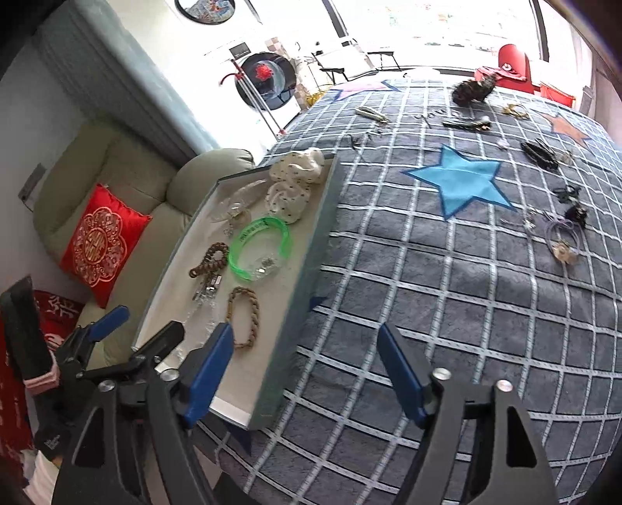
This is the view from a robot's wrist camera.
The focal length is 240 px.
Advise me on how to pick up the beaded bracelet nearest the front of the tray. Pinch one side of the loop gently and lift it straight up, so that the beads aren't strained or snagged on anything nearby.
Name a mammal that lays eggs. The platypus is a mammal that lays eggs.
Compare the depth of the blue star at (459,181) and the grey checked tablecloth at (447,311). Which is farther? the blue star
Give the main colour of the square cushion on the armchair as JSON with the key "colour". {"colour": "red"}
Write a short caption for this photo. Two black-and-blue grippers reach towards a checked cloth scattered with small accessories, beside an open tray holding a few more.
depth from camera for point (254,332)
Give it in meters. 0.213 m
